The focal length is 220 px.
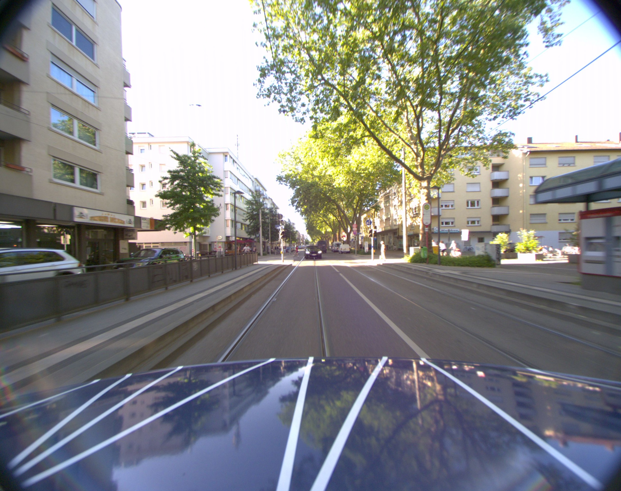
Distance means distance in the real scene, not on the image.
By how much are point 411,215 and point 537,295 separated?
3846cm

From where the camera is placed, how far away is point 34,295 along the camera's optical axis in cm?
361

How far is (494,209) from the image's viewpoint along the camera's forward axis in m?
33.9

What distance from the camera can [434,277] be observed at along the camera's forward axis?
8.87 meters

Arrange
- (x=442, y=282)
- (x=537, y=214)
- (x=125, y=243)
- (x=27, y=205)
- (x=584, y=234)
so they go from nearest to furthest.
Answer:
(x=584, y=234) < (x=442, y=282) < (x=27, y=205) < (x=125, y=243) < (x=537, y=214)

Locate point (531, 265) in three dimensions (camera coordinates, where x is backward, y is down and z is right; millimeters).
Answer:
(-14557, 1161, 14693)

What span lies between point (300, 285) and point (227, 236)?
3112cm

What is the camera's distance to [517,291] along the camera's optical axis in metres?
6.15

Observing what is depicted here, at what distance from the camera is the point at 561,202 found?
5.12 m

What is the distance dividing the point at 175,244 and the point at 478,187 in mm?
47101

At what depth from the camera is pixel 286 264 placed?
1875cm

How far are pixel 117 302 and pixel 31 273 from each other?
4.47 m

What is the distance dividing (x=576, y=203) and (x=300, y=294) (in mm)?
7366

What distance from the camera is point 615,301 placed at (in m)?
4.91

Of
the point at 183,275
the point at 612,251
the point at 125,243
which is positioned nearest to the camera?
the point at 612,251

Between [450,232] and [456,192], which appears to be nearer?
[450,232]

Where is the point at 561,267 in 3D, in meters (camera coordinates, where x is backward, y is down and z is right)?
(-12.88, 1.16, 14.75)

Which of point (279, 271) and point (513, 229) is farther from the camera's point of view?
point (513, 229)

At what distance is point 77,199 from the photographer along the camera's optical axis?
1251 centimetres

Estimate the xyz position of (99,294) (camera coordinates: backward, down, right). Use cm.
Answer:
(-466, 100, -453)

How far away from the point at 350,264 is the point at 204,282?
43.2 ft

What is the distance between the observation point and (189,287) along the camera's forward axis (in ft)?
26.0

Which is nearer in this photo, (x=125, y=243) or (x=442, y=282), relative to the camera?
(x=442, y=282)
